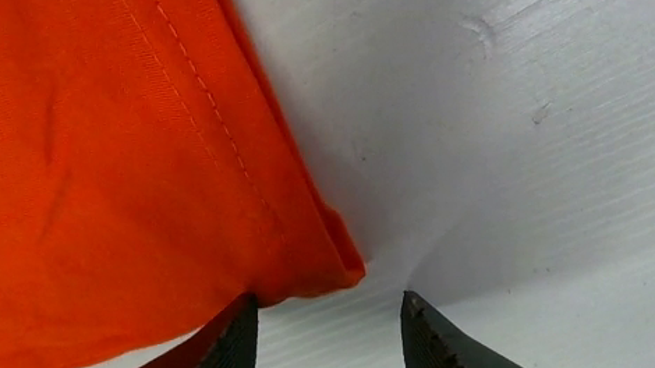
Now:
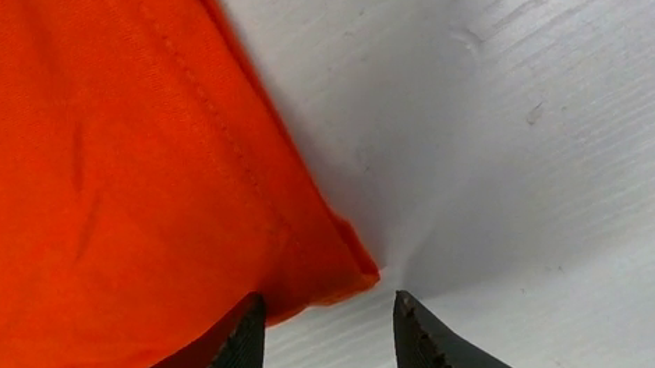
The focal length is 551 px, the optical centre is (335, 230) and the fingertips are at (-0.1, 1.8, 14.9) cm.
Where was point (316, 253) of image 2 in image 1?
[301, 244]
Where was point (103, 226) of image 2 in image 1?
[73, 202]
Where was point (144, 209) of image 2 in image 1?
[120, 187]
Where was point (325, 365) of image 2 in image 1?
[300, 358]
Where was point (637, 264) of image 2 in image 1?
[624, 270]
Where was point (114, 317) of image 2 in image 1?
[81, 300]
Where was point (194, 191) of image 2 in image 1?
[176, 171]
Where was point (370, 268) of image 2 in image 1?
[356, 263]
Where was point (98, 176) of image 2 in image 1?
[70, 148]
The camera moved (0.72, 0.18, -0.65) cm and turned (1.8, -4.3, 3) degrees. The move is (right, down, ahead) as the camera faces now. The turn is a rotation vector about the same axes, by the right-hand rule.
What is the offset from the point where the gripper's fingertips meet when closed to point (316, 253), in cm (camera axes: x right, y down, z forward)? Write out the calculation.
Same point in image 1: (301, 244)
Lens distortion: small
With the camera's turn undone = (301, 244) rotated by (-1.8, 4.3, -3) degrees = (344, 262)
Parallax in x = 344 - 316 = 28 px
Pixels from centre = 344 - 335 = 9 px
Depth = (focal length × move right - pixels from centre × move ahead) / parallax = (551 × 0.72 - 9 × (-0.65)) / 28 = (396.72 - (-5.85)) / 28 = 402.57 / 28 = 14.4 cm
Right of the camera = (x - centre x) × depth / focal length = (316 - 335) × 14.4 / 551 = -0.5 cm
Down from the camera = (y - centre y) × depth / focal length = (253 - 230) × 14.4 / 551 = 0.6 cm
From the fingertips = (right, down, depth) - fingertips = (-0.5, 0.6, 14.4) - (-0.1, 1.8, 14.9) = (-0.4, -1.2, -0.5) cm
If I closed now, would that point be between the fingertips? maybe
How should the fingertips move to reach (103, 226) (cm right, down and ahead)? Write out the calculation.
Same point in image 1: (73, 202)
Lens distortion: small, but the parallax is too slight for a reliable depth
Depth ≈ 14.3 cm
Right of the camera = (x - centre x) × depth / focal length = (103 - 335) × 14.3 / 551 = -6.0 cm
Down from the camera = (y - centre y) × depth / focal length = (226 - 230) × 14.3 / 551 = -0.1 cm
From the fingertips = (right, down, depth) - fingertips = (-6.0, -0.1, 14.3) - (-0.1, 1.8, 14.9) = (-5.9, -1.9, -0.6) cm
If I closed now, would that point be between the fingertips? no
